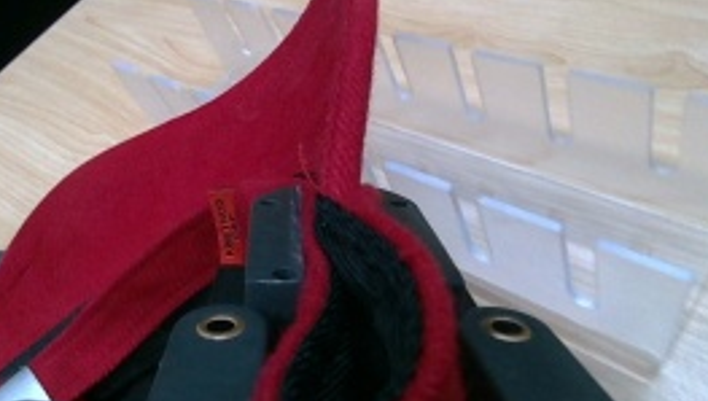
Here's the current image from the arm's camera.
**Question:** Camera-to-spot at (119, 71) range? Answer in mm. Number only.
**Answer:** 315

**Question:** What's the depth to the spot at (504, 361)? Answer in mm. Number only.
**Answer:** 70

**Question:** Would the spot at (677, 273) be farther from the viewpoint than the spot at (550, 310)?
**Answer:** No.

